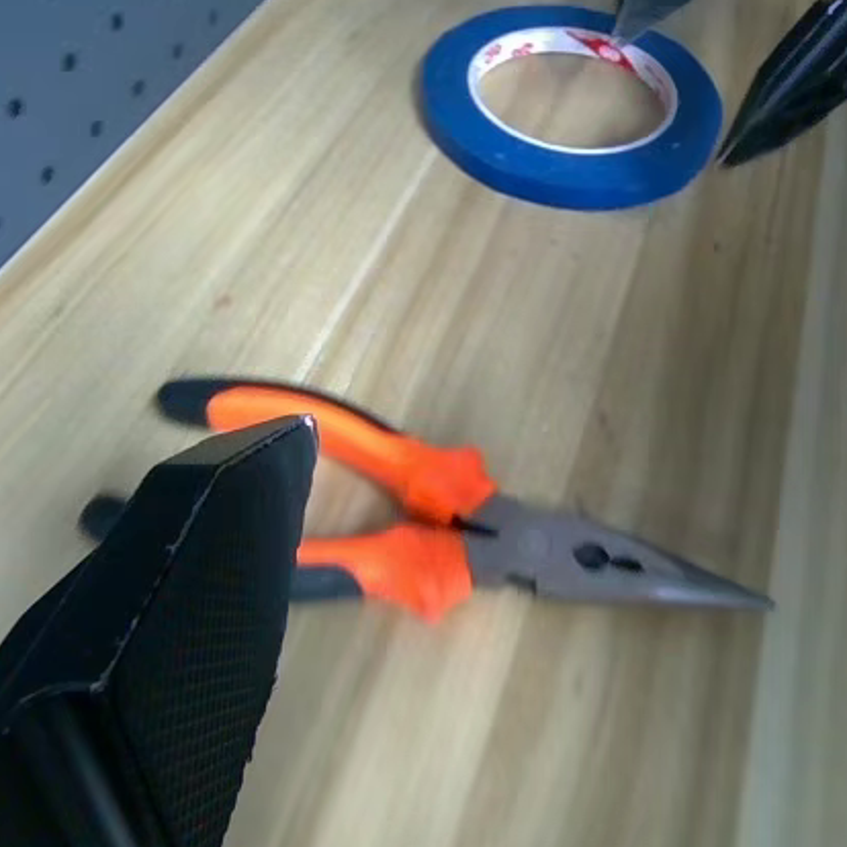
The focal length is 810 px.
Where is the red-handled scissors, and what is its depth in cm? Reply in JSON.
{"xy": [469, 539], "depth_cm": 19.4}
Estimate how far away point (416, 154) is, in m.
0.282
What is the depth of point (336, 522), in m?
0.203
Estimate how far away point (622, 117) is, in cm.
30.5
